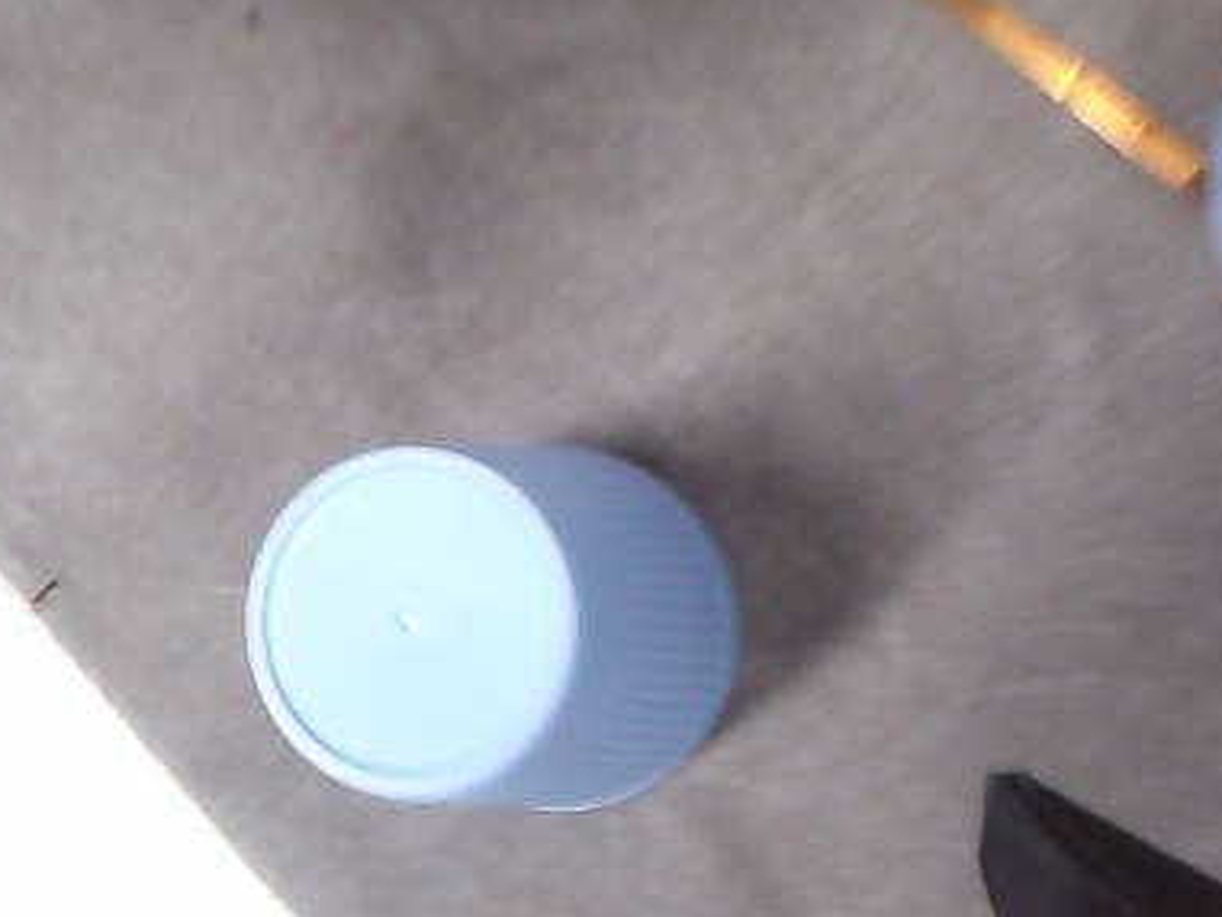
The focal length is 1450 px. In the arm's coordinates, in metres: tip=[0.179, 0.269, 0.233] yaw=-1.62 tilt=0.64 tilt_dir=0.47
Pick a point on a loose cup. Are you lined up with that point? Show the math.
Loose cup: at (487, 629)
Going straight down, the gripper lands at: (773, 775)
Offset right in the picture ≈ -0.028 m
Offset up in the picture ≈ 0.024 m
Picture right, in the arm's axes = (cos(yaw), sin(yaw)) = (cos(-1.62), sin(-1.62)) = (-0.049, -0.999)
Picture up, in the arm's axes = (-sin(yaw), cos(yaw)) = (0.999, -0.049)
Move = offset right * picture right + offset up * picture up = -0.028 * (-0.049, -0.999) + 0.024 * (0.999, -0.049) = (0.025, 0.027) m
Goal = tip + move = (0.179, 0.269) + (0.025, 0.027) = (0.204, 0.296) m
Distance to move = sqrt(0.025^2 + 0.027^2) = 0.037 m
Lined up (within 0.02 m)? 0.037 >= 0.02, so no
